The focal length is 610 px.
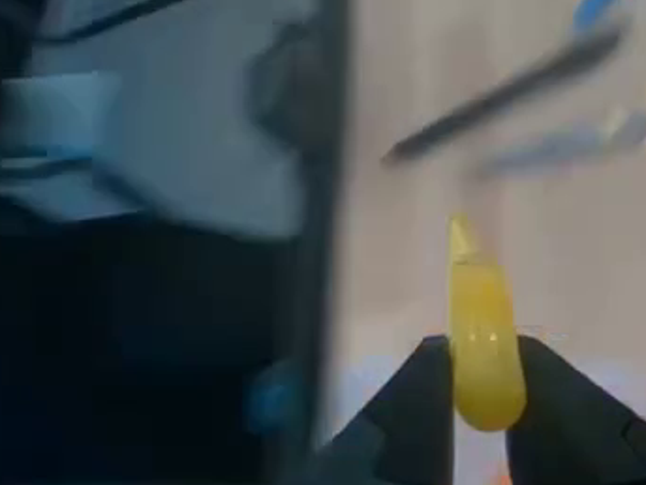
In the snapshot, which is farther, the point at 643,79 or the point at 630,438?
the point at 643,79

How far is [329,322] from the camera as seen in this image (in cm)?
33.5

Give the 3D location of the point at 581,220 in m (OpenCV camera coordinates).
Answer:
(0.125, -0.011, 0.280)

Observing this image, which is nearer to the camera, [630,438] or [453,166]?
[630,438]

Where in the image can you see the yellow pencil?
(481,341)

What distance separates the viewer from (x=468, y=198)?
31.9 cm

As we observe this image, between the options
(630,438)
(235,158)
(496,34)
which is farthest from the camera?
(235,158)

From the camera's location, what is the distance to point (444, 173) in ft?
1.09

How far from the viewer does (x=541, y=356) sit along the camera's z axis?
0.09m

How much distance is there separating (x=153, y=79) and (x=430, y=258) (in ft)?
6.24

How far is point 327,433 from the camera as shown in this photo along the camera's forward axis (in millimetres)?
308

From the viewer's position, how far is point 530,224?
0.964 feet

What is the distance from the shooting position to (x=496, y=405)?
0.08 m

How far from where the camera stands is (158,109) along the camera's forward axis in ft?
6.47

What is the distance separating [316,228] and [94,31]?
2.29 metres

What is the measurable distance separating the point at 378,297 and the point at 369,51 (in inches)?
6.76

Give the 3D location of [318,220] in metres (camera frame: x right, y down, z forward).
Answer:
(-0.001, -0.012, 0.366)
